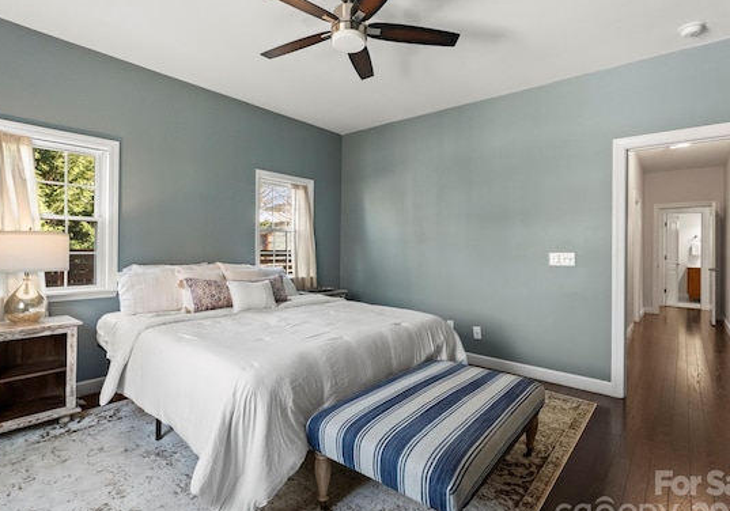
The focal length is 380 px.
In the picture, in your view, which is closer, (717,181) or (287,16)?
(287,16)

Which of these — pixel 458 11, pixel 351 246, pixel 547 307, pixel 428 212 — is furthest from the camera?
pixel 351 246

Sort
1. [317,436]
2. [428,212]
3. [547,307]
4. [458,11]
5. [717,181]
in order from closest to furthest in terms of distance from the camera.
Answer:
1. [317,436]
2. [458,11]
3. [547,307]
4. [428,212]
5. [717,181]

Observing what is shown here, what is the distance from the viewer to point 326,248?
5332 millimetres

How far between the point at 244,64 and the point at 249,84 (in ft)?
1.42

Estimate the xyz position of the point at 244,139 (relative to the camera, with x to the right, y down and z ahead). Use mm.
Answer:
(-1354, -1300, 4231)

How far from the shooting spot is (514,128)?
12.7ft

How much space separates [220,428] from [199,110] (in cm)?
325

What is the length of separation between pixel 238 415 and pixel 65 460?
1.37 meters

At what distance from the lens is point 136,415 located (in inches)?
112

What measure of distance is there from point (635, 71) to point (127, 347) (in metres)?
4.44

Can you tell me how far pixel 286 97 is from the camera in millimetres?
4052

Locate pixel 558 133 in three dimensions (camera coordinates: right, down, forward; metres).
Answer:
(1.81, -1.15, 3.61)

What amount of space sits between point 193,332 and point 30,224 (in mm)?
1615

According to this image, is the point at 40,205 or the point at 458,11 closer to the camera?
the point at 458,11

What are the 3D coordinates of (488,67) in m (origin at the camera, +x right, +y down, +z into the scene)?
(1.08, -1.65, 3.33)

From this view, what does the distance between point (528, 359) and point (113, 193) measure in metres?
4.11

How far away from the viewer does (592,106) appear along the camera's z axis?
342 centimetres

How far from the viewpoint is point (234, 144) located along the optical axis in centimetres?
414

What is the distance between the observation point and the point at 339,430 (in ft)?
5.66

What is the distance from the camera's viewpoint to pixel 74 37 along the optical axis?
9.58 feet

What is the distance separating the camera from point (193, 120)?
12.4ft
